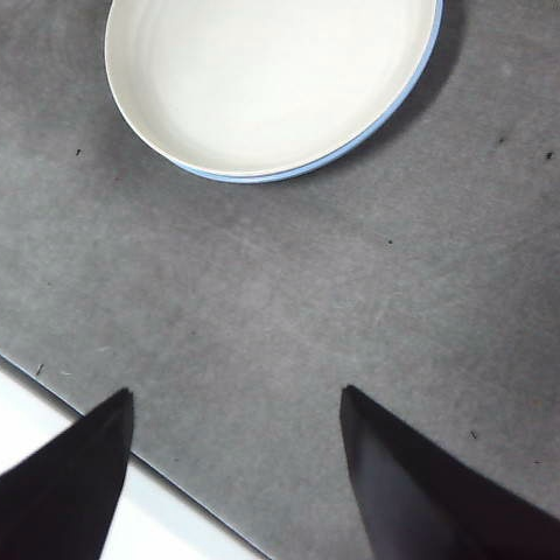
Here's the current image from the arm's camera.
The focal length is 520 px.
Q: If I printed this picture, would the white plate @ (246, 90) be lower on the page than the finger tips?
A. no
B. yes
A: A
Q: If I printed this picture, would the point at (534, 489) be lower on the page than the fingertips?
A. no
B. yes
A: B
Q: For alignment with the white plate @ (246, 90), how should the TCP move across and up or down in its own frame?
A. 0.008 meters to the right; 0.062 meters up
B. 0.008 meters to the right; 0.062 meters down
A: A
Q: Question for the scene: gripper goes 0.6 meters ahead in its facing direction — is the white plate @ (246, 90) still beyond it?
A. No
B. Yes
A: A
